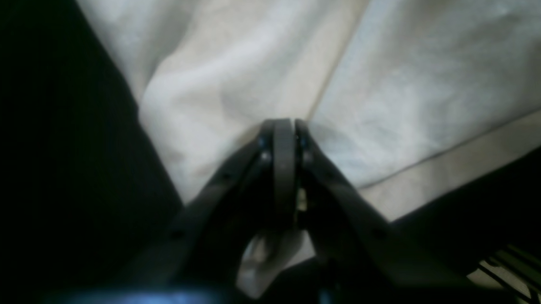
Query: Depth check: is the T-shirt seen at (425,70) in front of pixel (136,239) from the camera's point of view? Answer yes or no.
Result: yes
